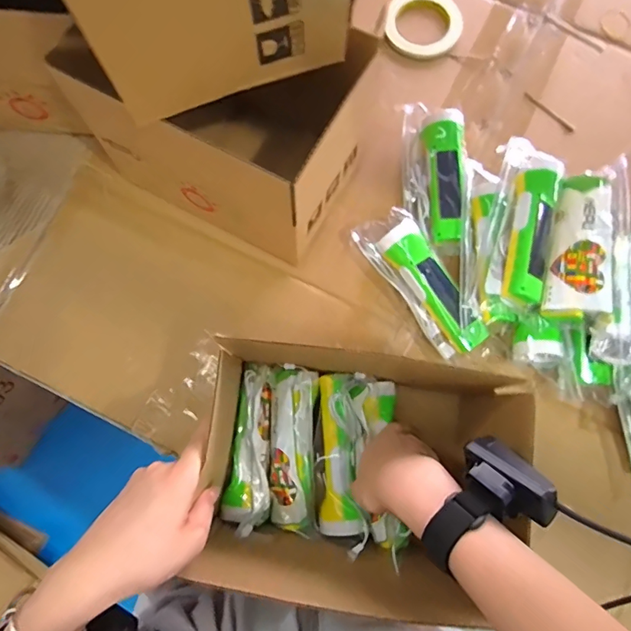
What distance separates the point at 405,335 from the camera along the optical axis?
576 mm

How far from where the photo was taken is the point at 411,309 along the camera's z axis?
0.58 m

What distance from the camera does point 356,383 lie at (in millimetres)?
507

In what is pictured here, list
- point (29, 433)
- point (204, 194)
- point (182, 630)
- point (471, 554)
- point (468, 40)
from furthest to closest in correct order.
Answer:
point (29, 433), point (468, 40), point (204, 194), point (182, 630), point (471, 554)

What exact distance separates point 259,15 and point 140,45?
93mm

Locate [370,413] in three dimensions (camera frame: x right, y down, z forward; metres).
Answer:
(0.059, 0.104, 0.501)

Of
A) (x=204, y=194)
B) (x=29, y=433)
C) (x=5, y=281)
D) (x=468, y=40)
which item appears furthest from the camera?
(x=29, y=433)

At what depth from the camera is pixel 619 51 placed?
0.66 meters

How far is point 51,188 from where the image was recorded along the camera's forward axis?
0.63 meters

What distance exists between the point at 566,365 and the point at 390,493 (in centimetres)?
30.3

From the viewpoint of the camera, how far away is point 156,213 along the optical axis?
615 mm

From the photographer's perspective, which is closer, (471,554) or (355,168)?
(471,554)

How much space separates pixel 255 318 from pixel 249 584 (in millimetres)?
311

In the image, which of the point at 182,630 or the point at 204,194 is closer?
the point at 182,630

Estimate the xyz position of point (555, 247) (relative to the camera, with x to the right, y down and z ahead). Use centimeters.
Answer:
(27.1, -7.6, 53.1)

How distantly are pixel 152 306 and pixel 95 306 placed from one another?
0.07 m

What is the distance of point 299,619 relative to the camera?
38.3 cm

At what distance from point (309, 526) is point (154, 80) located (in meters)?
0.46

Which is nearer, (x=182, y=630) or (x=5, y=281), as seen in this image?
(x=182, y=630)

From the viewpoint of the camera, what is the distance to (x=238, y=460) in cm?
50.4

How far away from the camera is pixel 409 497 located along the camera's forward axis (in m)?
0.35

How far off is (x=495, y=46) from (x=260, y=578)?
28.82 inches

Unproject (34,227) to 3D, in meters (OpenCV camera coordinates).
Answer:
(-0.370, -0.116, 0.619)
